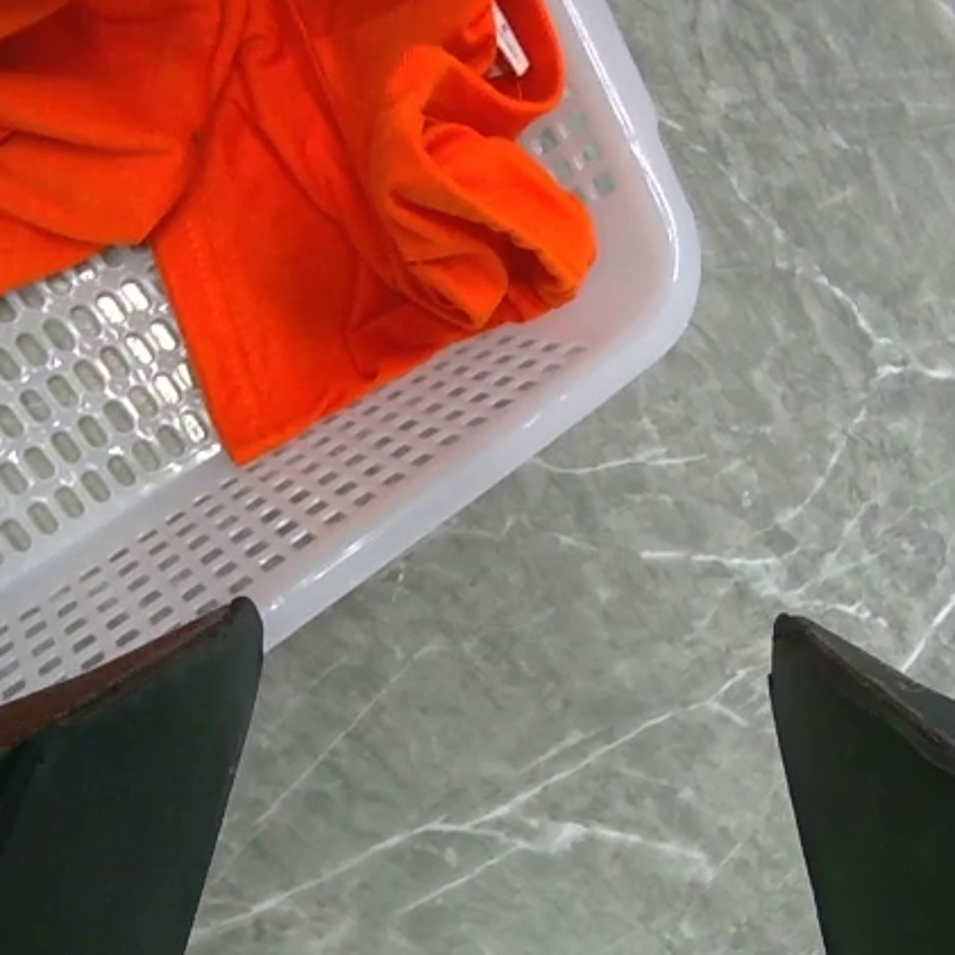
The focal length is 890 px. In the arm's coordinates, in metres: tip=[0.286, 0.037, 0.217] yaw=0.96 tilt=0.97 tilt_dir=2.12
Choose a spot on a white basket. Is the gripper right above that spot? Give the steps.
White basket: pixel (620, 316)
Spot straight below the gripper: (334, 581)
Offset right in the image: about 0.094 m
Offset up in the image: about 0.083 m
Image right, in the arm's axes = (cos(yaw), sin(yaw)) = (cos(0.96), sin(0.96)) = (0.574, 0.819)
Image up, in the arm's axes = (-sin(yaw), cos(yaw)) = (-0.819, 0.574)
Move = offset right * image right + offset up * image up = 0.094 * (0.574, 0.819) + 0.083 * (-0.819, 0.574) = (-0.014, 0.125) m
Target = tip + move = (0.286, 0.037) + (-0.014, 0.125) = (0.272, 0.162) m
Distance to move = sqrt((-0.014)^2 + 0.125^2) = 0.126 m
Lined up (within 0.02 m)? 0.126 >= 0.02, so no
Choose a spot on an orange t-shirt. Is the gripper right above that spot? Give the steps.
Orange t-shirt: pixel (280, 134)
Spot straight below the gripper: (334, 581)
Offset right in the image: about 0.003 m
Offset up in the image: about 0.147 m
Image right, in the arm's axes = (cos(yaw), sin(yaw)) = (cos(0.96), sin(0.96)) = (0.574, 0.819)
Image up, in the arm's axes = (-sin(yaw), cos(yaw)) = (-0.819, 0.574)
Move = offset right * image right + offset up * image up = 0.003 * (0.574, 0.819) + 0.147 * (-0.819, 0.574) = (-0.119, 0.087) m
Target = tip + move = (0.286, 0.037) + (-0.119, 0.087) = (0.167, 0.124) m
Distance to move = sqrt((-0.119)^2 + 0.087^2) = 0.147 m
Lined up (within 0.02 m)? 0.147 >= 0.02, so no
